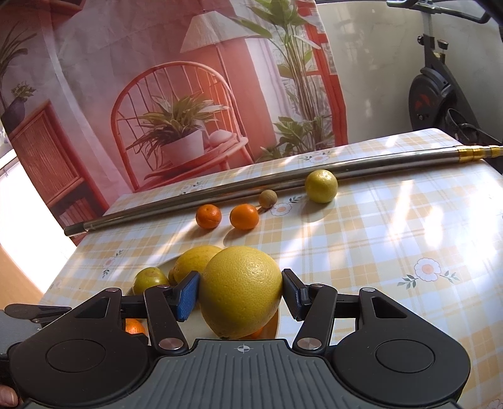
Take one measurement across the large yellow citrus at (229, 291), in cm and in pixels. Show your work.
Physical span ≈ 4.4 cm
Edge pixels: (199, 288), (281, 296)
Span in pixels = √((281 - 199)² + (296 - 288)²) = 82 px
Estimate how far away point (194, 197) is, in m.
0.413
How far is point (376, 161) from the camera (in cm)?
30.8
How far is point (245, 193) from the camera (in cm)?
38.3
